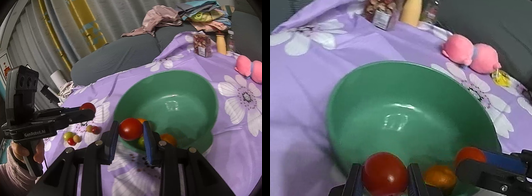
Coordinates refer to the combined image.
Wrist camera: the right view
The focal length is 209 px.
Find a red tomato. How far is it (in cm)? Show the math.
Location: (384, 176)
Edges: (362, 175), (408, 175)
Apparent size = 408 − 362 = 46 px
Real size ≈ 2.5 cm
Distance from the camera = focal length × real size / apparent size = 209 × 2.5 / 46 = 11.4 cm
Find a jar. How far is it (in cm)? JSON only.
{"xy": [383, 8], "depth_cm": 55.2}
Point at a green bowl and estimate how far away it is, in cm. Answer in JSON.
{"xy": [388, 84], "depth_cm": 30.3}
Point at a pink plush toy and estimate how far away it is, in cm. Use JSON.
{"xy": [469, 53], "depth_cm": 54.2}
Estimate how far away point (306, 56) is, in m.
0.39
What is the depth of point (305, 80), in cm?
33.9
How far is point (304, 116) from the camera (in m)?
0.29
